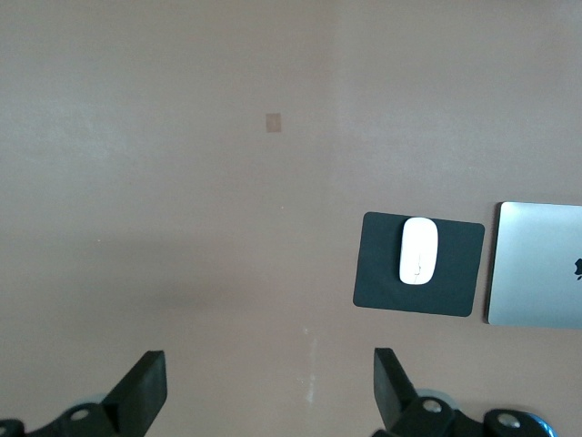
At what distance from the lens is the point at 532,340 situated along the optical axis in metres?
0.612

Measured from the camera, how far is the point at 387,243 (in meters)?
0.590

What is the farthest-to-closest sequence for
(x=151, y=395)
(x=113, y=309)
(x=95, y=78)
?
(x=113, y=309) > (x=95, y=78) > (x=151, y=395)

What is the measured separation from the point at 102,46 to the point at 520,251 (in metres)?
0.757

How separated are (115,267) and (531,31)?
77.5 centimetres

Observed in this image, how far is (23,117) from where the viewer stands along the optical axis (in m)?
0.559

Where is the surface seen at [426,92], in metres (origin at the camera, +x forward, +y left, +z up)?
(0.564, -0.214, 0.209)

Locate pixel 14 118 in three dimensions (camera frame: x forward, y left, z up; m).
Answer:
(0.559, 0.447, 0.165)

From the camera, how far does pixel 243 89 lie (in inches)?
22.02

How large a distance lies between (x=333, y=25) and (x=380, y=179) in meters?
0.253

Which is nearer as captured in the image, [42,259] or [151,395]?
[151,395]

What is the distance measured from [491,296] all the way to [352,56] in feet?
1.510

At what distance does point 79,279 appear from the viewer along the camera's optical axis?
1.932 feet

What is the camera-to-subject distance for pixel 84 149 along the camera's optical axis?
1.856 ft

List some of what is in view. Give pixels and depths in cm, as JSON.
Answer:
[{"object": "mouse", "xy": [418, 250], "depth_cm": 57.1}]

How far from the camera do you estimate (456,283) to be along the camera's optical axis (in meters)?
0.599

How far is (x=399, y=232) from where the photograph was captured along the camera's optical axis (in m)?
0.588

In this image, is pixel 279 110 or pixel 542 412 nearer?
pixel 279 110
